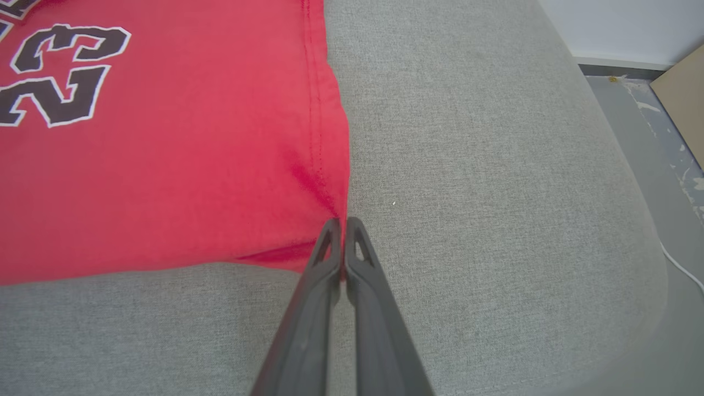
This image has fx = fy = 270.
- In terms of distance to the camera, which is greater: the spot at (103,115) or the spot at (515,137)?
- the spot at (515,137)
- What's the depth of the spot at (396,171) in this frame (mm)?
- 186 mm
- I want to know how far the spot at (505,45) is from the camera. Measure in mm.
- 246 mm
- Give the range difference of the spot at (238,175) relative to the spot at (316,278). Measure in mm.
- 87 mm
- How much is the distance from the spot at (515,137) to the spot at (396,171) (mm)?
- 105 mm
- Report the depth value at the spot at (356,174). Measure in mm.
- 181 mm
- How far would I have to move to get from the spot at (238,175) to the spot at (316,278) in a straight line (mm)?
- 114 mm
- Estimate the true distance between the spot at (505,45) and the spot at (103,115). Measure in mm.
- 326 mm
